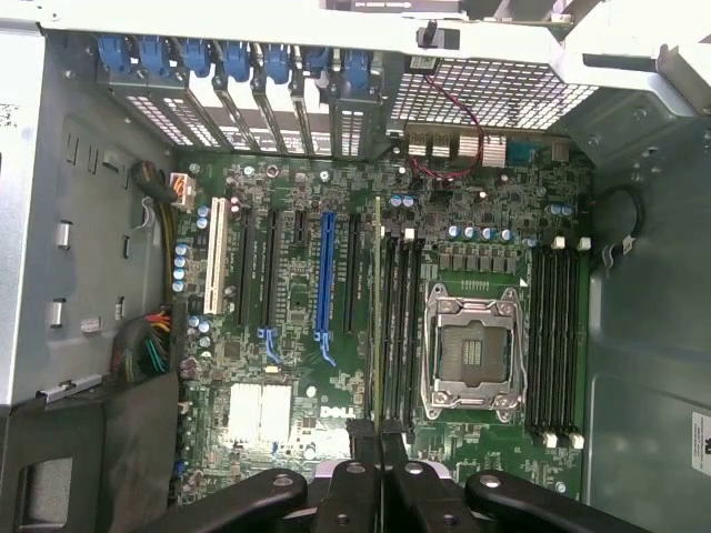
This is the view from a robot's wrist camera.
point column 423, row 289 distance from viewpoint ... 336 millimetres
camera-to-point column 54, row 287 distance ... 208 millimetres
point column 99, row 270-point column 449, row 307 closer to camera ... Point column 99, row 270
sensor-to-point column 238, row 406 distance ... 321 millimetres
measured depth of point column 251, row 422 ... 320 millimetres
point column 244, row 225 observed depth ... 327 millimetres
